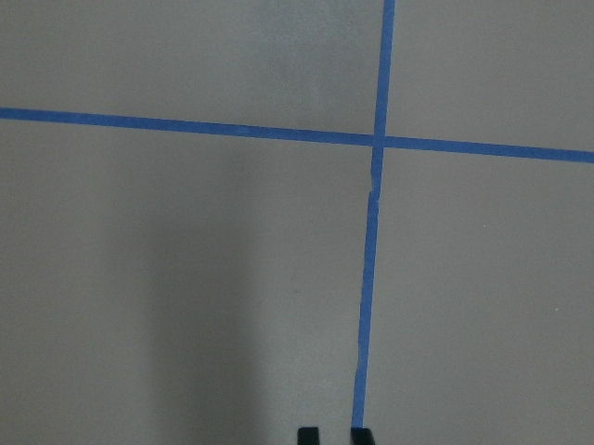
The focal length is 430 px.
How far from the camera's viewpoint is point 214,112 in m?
0.380

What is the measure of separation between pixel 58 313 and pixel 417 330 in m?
0.317

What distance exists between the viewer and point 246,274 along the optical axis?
15.00 inches

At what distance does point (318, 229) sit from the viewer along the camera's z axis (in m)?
0.382

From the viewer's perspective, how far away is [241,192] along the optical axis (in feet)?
1.249

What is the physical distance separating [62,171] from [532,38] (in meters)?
0.435

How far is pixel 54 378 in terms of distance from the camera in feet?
1.238

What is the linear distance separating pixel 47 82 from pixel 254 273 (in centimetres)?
24.9

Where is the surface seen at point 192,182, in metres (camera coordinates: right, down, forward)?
(-0.094, -0.035, 0.380)

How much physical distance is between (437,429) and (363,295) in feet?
0.452

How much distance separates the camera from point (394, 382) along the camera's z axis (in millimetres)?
383

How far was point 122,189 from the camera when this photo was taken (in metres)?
0.379

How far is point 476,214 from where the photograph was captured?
1.258 feet

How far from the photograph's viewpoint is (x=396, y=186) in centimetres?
38.2

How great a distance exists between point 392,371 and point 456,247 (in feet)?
0.410

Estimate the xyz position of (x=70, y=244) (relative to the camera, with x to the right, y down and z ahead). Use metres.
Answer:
(-0.201, 0.020, 0.378)

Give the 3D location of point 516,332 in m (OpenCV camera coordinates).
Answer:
(0.196, 0.100, 0.385)

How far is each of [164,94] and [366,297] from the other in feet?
0.833
